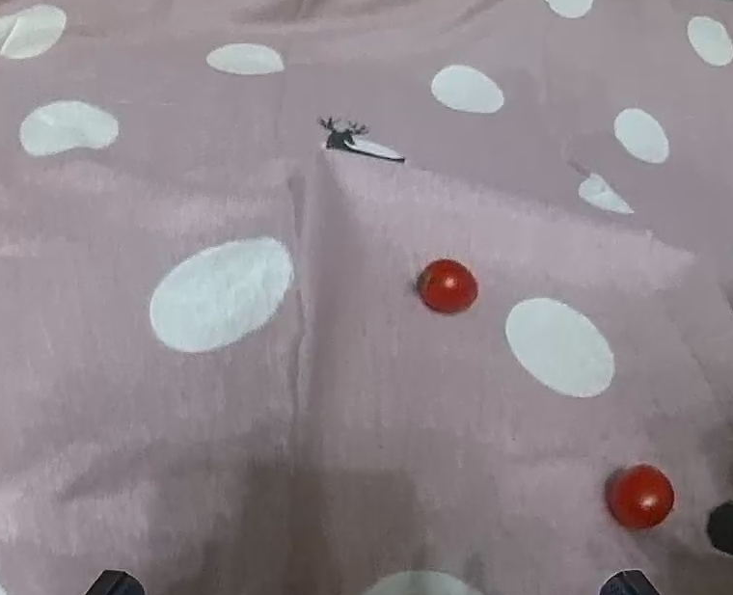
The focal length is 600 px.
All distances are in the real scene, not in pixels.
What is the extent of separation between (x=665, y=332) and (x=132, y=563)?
1.058ft

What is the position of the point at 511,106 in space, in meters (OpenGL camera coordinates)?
(0.135, 0.185, -0.535)

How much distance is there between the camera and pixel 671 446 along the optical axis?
0.28m

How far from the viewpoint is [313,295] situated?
25.4cm

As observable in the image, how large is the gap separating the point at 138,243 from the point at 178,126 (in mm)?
133

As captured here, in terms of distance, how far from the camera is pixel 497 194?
1.192 ft

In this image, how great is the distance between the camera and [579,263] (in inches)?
14.31

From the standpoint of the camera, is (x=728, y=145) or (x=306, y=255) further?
(x=728, y=145)

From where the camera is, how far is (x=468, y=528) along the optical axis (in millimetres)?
220

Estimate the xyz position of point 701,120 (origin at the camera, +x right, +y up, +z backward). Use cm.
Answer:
(37.9, 22.2, -59.1)

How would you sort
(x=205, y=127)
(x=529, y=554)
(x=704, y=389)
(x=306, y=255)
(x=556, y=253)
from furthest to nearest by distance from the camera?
(x=205, y=127), (x=556, y=253), (x=704, y=389), (x=306, y=255), (x=529, y=554)

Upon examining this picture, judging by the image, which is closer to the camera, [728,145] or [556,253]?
[556,253]

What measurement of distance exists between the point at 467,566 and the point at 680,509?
12.4 cm

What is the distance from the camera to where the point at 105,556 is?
0.17 m

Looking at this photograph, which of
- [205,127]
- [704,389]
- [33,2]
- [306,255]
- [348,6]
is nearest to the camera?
[306,255]

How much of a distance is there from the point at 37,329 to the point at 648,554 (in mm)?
291

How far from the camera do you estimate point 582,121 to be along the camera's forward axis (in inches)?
22.07

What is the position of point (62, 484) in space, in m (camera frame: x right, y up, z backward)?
(-0.108, -0.062, -0.183)

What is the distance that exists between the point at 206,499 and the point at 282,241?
0.13 m

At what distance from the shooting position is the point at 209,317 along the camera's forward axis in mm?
250

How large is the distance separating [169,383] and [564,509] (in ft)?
0.58

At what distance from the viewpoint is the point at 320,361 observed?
9.57 inches

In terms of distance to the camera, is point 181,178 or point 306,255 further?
point 181,178
